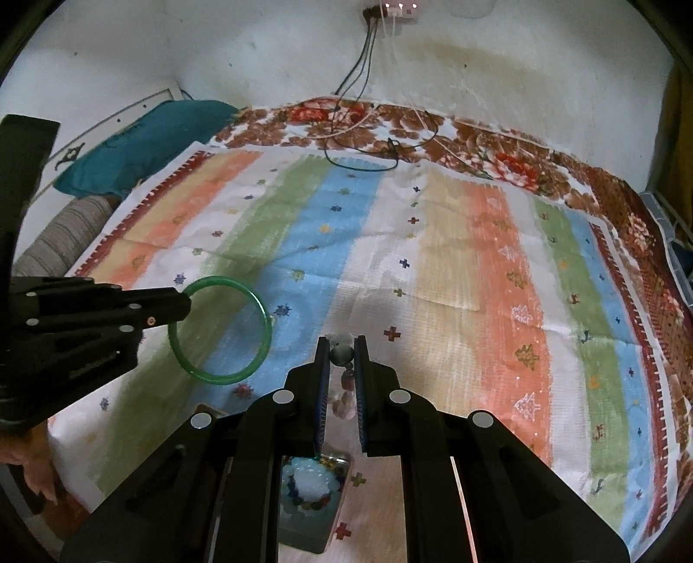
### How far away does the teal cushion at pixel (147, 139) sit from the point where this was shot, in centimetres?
58.2

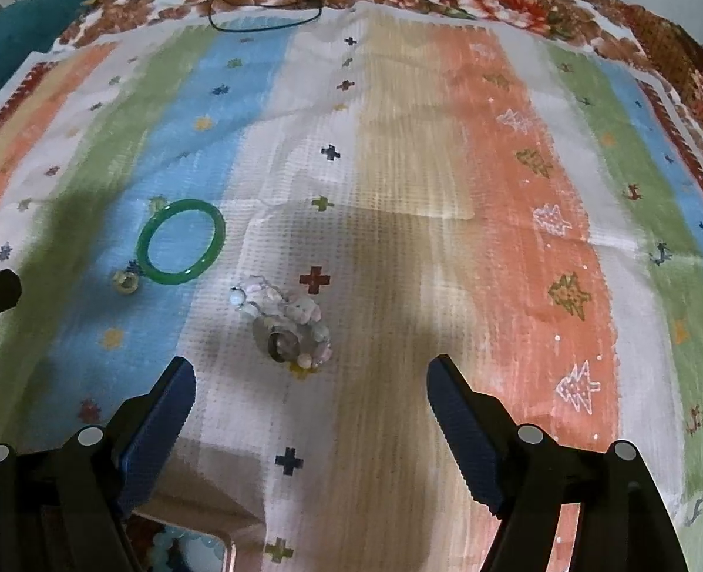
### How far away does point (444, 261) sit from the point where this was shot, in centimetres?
24.6

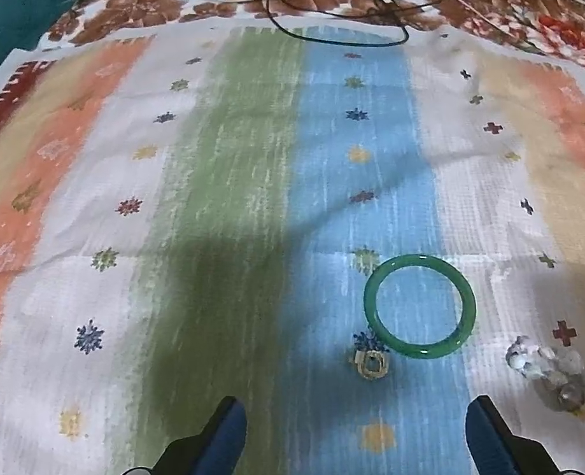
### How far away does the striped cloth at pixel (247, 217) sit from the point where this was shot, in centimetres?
29.3

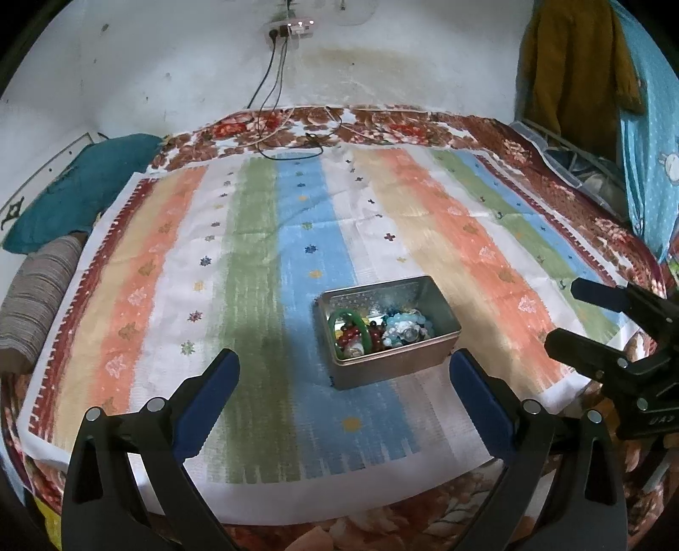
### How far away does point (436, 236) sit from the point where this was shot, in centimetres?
47.7

